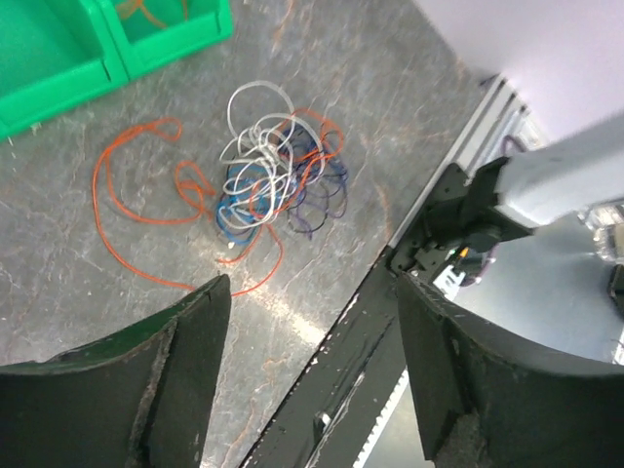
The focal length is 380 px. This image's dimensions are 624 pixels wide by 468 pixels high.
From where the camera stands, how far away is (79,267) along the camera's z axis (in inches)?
13.38

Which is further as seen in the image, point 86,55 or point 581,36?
point 581,36

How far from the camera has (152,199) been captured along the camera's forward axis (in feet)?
1.228

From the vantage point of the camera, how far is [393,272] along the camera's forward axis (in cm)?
48.9

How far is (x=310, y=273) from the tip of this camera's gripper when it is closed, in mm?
293

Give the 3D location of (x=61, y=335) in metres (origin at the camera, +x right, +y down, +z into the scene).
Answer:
(-0.222, 0.088, 0.328)

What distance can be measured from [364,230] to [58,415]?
44.0cm

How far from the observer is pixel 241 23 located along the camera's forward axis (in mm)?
439

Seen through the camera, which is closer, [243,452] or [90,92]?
[90,92]

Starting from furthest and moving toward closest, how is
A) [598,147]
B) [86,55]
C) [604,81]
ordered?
[604,81], [86,55], [598,147]

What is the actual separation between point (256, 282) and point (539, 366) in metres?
0.365

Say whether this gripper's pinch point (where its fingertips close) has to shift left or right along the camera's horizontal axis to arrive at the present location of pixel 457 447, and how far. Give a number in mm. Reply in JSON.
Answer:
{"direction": "right", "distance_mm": 34}

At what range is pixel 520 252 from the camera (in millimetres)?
608

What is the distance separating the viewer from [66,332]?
0.330 metres

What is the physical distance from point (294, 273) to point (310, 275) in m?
0.020

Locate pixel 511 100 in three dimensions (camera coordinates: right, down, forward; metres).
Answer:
(0.329, -0.228, 0.645)

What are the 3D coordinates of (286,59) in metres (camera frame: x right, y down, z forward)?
(-0.039, -0.211, 0.459)

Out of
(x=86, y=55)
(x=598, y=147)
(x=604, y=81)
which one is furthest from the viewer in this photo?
(x=604, y=81)

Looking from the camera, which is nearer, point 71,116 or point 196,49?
point 71,116

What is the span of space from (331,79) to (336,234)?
0.653ft

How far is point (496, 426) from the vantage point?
0.067 metres

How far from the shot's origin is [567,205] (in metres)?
0.341

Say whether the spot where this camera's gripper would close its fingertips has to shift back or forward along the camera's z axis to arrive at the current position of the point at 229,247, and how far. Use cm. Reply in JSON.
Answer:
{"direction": "forward", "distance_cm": 25.4}

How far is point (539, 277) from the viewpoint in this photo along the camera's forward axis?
24.44 inches

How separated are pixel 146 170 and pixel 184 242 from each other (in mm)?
80

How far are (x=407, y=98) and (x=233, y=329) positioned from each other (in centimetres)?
38.8

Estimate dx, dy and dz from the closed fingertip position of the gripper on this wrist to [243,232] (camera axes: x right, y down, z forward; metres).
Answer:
(-0.078, -0.022, 0.262)
